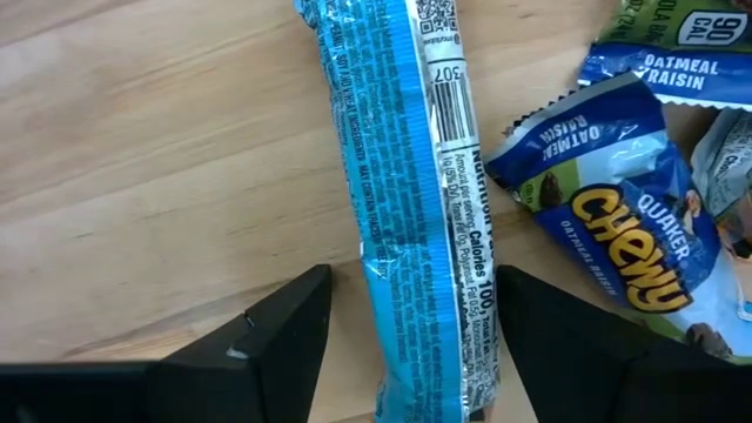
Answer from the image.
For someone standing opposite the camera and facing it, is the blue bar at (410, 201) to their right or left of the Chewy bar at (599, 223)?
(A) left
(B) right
B
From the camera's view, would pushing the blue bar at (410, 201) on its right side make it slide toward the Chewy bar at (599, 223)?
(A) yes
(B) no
B
